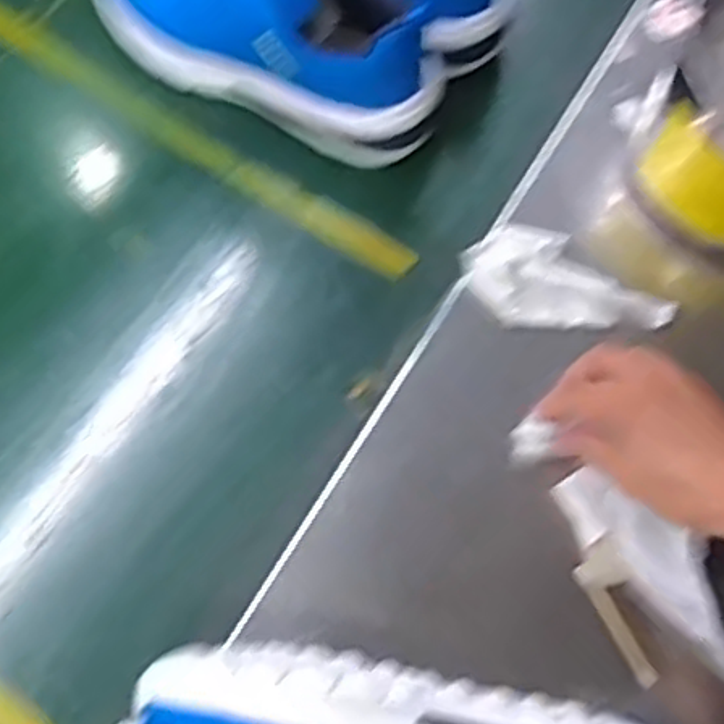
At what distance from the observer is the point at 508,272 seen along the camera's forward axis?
0.565 m

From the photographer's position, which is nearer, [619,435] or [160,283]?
[619,435]

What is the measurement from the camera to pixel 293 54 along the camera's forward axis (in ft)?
1.871

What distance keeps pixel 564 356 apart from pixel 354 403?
5.12 inches

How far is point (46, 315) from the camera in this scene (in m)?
0.614

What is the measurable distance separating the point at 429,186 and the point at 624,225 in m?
0.137

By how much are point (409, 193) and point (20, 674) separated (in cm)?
38.8

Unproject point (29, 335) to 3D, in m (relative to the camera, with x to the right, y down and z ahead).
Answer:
(-0.218, -0.018, 0.610)

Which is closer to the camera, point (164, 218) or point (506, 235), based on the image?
point (506, 235)

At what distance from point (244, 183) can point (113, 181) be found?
0.096 metres

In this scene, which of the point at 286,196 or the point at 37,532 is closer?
the point at 37,532

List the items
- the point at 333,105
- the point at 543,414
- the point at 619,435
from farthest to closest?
the point at 333,105 → the point at 543,414 → the point at 619,435

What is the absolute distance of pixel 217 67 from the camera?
61.8 cm

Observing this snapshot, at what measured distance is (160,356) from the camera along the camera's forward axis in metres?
0.597

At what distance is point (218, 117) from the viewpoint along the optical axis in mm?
659

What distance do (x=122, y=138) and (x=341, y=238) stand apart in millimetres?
175

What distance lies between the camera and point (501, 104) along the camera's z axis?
0.660 m

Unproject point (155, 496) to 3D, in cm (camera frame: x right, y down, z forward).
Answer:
(-12.2, 7.9, 55.8)

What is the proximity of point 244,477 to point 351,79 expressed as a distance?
0.829 feet

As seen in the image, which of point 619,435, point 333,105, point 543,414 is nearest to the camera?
point 619,435

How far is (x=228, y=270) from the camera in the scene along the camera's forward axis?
613mm

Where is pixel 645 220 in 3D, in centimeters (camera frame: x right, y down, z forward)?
(18.1, -9.1, 60.1)

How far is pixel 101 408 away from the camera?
58.8 cm
